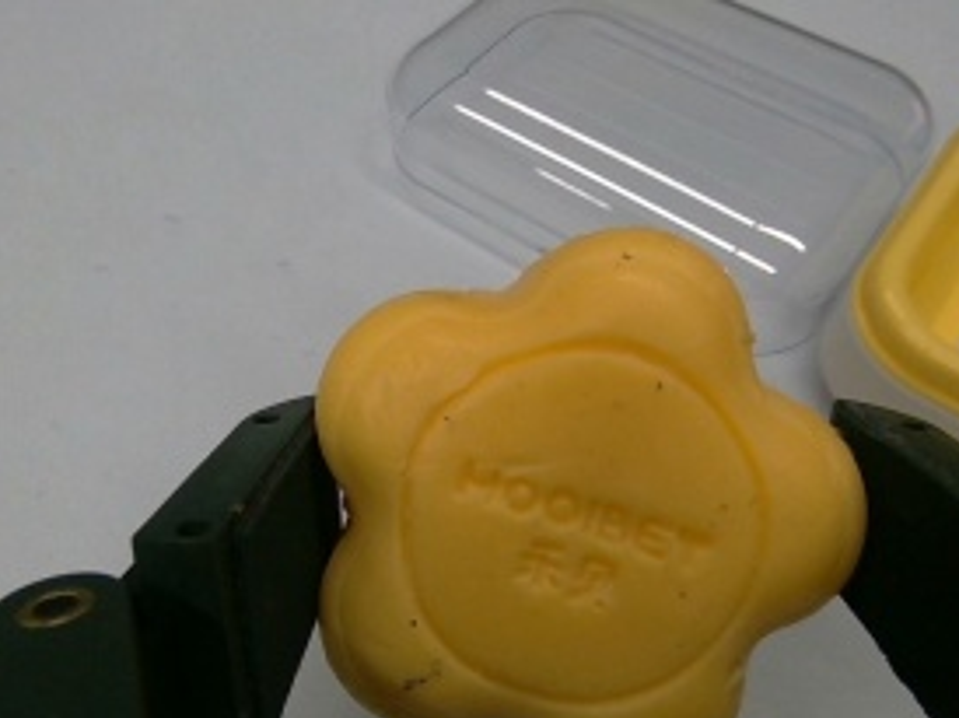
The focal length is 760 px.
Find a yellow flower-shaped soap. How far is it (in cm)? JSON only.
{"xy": [603, 499], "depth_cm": 7.3}
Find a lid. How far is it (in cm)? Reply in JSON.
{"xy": [593, 113], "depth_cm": 22.4}
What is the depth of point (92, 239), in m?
0.199
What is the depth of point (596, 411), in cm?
7.1
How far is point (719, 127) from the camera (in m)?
0.221
